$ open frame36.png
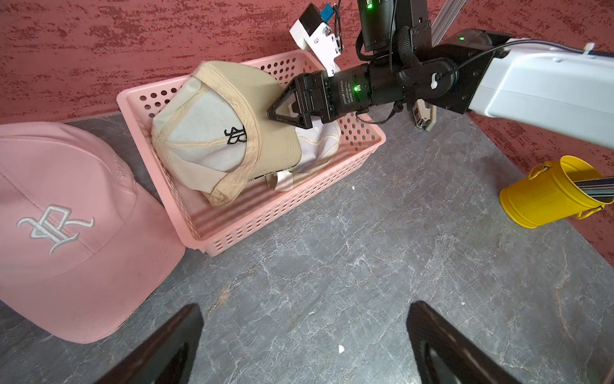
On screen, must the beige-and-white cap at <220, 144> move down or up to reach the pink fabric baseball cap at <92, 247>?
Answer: down
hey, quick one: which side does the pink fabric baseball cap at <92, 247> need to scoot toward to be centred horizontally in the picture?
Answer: right
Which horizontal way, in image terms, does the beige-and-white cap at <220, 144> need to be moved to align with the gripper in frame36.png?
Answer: right
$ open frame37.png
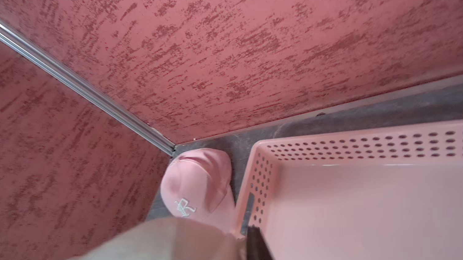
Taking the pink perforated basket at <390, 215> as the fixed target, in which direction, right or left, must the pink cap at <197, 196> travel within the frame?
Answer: right
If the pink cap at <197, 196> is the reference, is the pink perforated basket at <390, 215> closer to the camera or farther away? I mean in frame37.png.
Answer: closer
